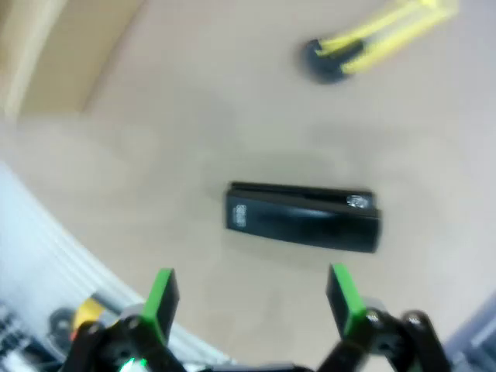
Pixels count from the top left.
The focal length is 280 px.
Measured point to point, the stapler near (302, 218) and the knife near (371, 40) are 148mm apart.
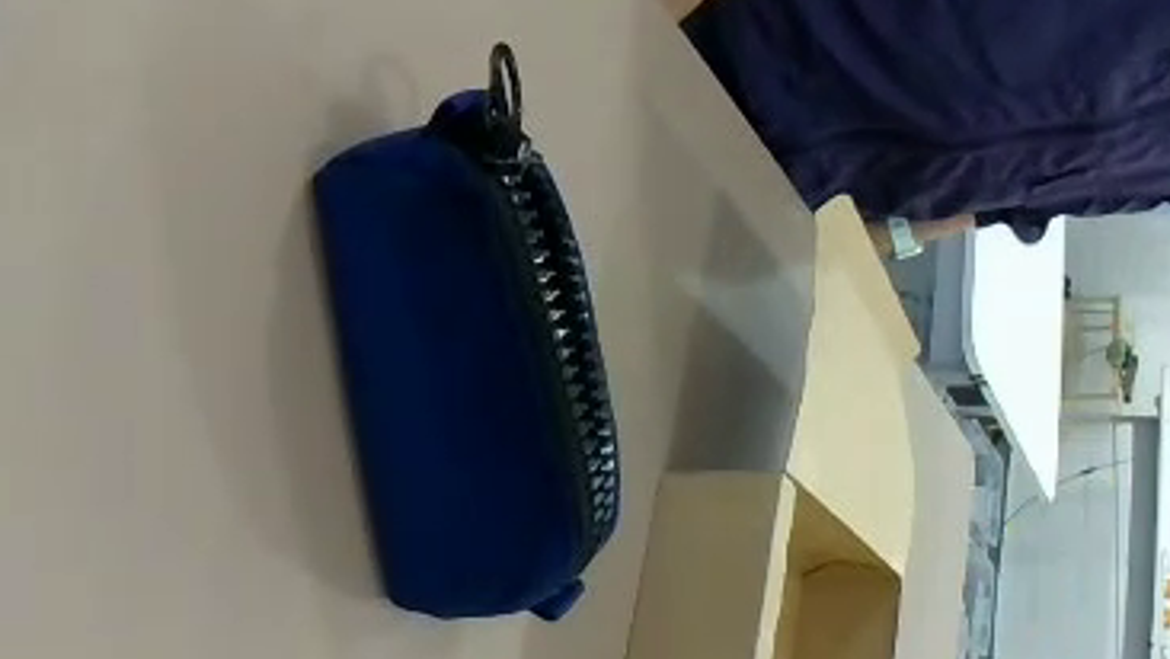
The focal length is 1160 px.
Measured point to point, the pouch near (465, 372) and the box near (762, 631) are 267mm apart.
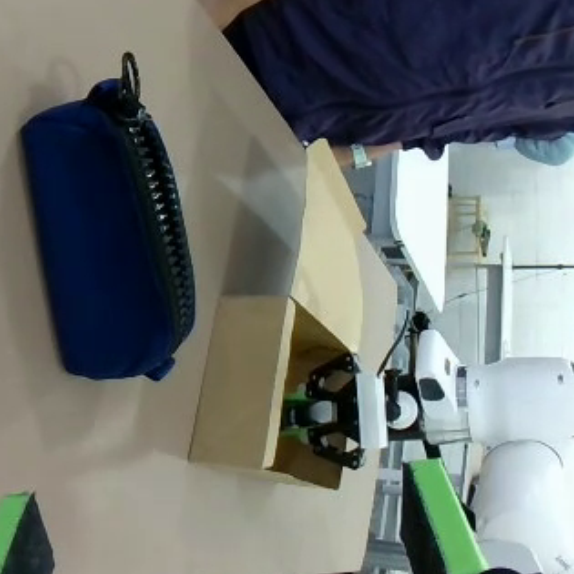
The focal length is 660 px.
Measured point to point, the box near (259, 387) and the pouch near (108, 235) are 266mm apart.
